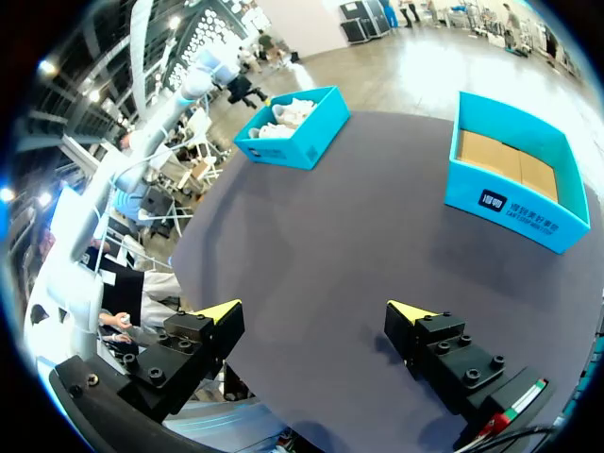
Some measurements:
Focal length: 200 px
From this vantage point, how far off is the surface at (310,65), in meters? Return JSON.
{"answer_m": 3.487}
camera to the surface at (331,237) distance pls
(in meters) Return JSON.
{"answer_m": 0.482}
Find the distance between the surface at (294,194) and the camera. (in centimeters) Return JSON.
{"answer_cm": 60.2}
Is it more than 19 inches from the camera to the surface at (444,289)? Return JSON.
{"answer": false}
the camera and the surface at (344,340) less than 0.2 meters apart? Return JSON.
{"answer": false}
